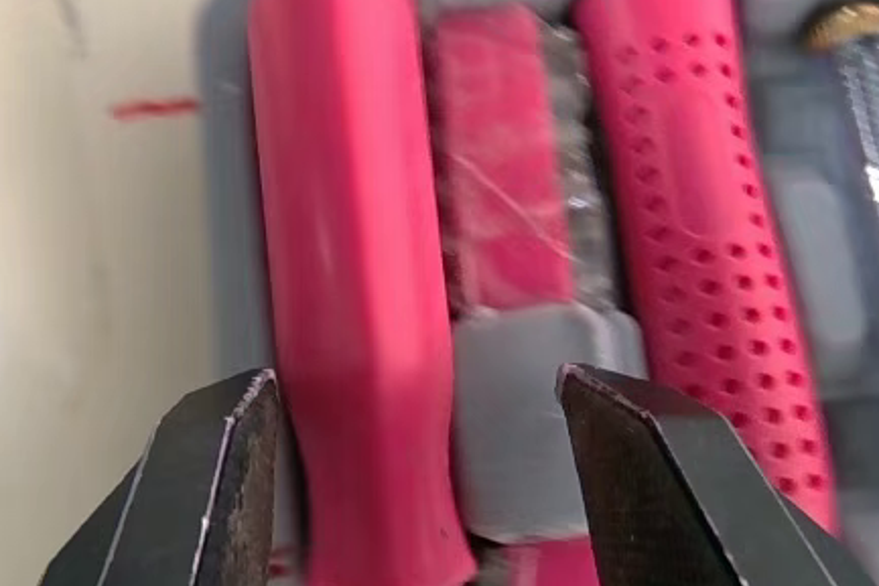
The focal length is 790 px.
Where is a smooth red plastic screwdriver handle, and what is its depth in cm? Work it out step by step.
Location: (352, 266)
Endpoints: (270, 287), (444, 268)
Apparent span = sqrt((444 - 270)^2 + (287 - 268)^2) = 175 px
True span ≈ 2.3 cm
Depth = focal length * true span / apparent span = 790 * 2.3 / 175 = 10.4 cm
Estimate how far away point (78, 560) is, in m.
0.064
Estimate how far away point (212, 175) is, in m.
0.111
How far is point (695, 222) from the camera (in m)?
0.109
